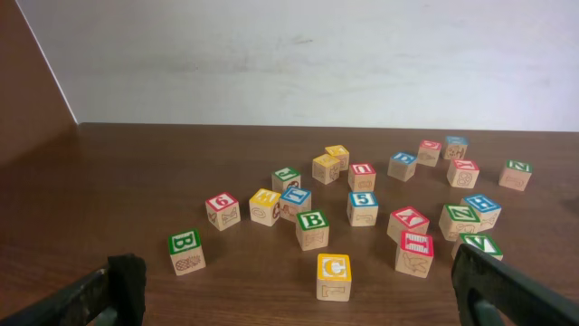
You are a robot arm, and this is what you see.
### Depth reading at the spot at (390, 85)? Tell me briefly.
Approximately 57.0 cm.

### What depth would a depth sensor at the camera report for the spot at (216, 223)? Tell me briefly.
Around 35.6 cm.

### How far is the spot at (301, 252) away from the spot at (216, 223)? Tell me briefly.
I get 10.9 cm.

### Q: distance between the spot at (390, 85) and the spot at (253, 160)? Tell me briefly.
Roughly 30.3 cm in a straight line.

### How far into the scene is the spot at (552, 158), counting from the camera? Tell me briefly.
It's 49.3 cm away.

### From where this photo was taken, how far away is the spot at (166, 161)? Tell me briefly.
Roughly 51.1 cm from the viewpoint.

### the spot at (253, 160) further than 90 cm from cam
nope

